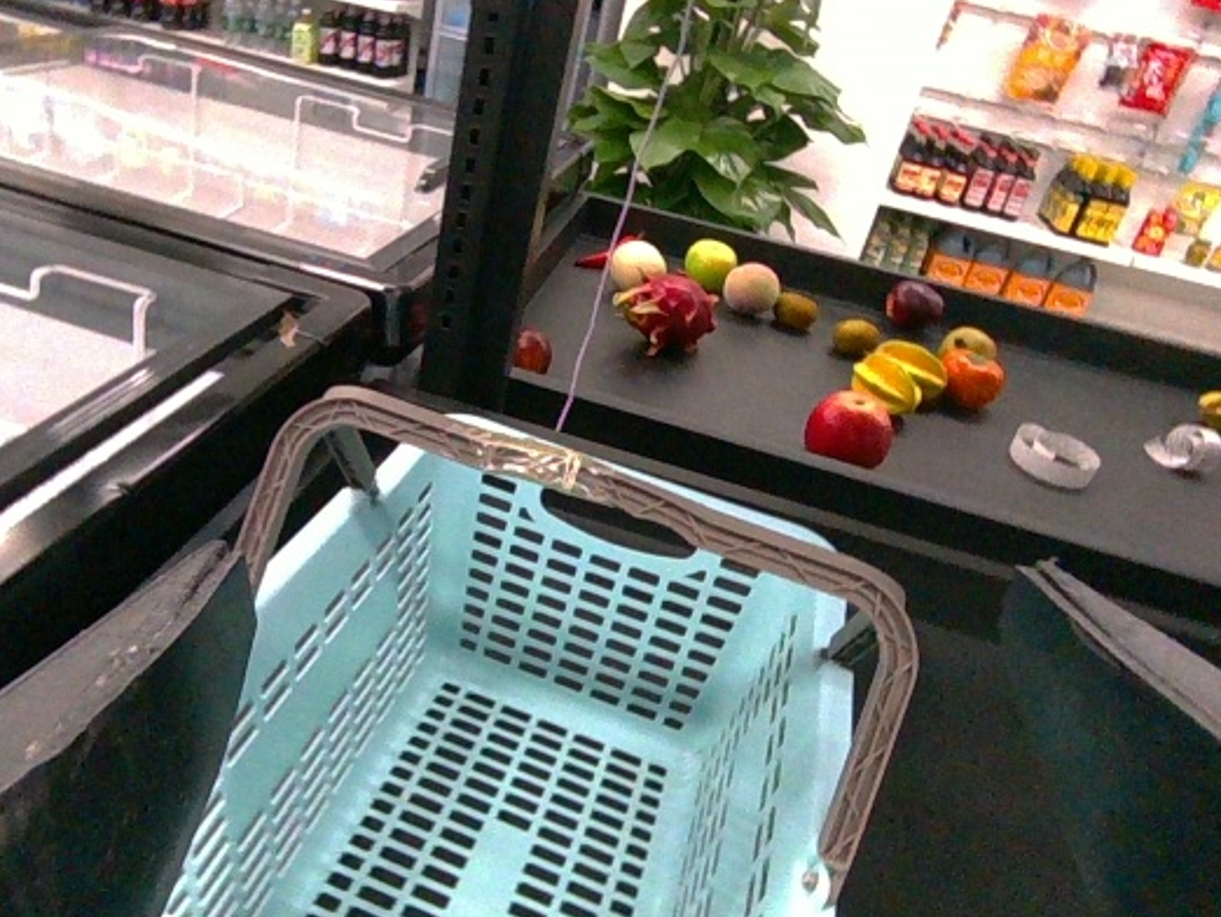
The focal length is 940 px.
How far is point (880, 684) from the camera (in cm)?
36.5
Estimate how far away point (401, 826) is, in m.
0.575
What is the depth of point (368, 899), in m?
0.530
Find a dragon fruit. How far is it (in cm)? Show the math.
Position in the image: (670, 307)
Opposite edges: (650, 280), (696, 348)
Size in the image = √((696 − 650)² + (348 − 280)²) = 82 px
True size ≈ 11.2 cm
Distance from the camera = focal length × true size ÷ size in the image = 940 × 11.2 ÷ 82 = 128.4 cm
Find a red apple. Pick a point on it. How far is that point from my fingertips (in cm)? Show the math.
Where the fingertips would meet: at (632, 576), depth ≈ 10.2 cm
Red apple: at (847, 429), depth ≈ 106.5 cm
Forward = object depth − fingertip depth = 106.5 − 10.2 = 96.3 cm
Right of the fingertips ≈ 34.4 cm
Down from the fingertips ≈ 0.7 cm
Straight-line distance = √(forward² + right² + down²) = √(96.3² + 34.4² + 0.7²) = 102.3 cm
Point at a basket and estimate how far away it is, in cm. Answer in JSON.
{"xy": [525, 733], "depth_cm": 65.8}
